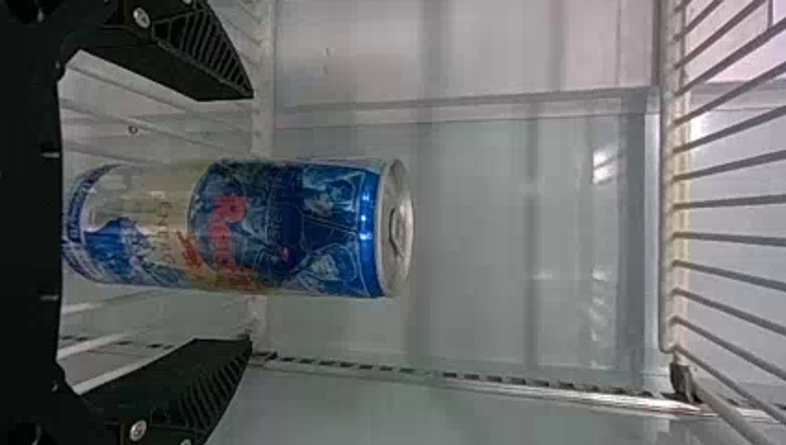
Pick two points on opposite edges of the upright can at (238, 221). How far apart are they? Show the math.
Actual size ≈ 4.6 cm
Endpoints: (238, 160), (238, 288)
Size in pixels = 288 − 160 = 128 px
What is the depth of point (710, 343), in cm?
24.6
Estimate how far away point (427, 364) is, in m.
0.285
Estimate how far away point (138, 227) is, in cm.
14.3
